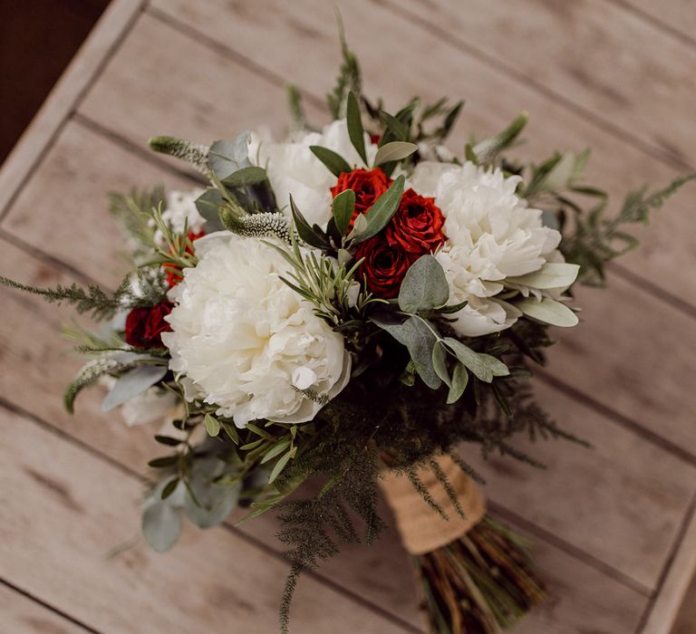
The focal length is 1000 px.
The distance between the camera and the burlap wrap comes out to seven hundred seventy-nine millimetres.
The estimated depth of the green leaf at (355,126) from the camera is six hundred fifteen millimetres.
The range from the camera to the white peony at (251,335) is five hundred seventy-three millimetres.
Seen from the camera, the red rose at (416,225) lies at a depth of five hundred eighty-five millimetres.
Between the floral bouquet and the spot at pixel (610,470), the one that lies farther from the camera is the spot at pixel (610,470).
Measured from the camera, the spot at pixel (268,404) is five hundred seventy-three millimetres away.
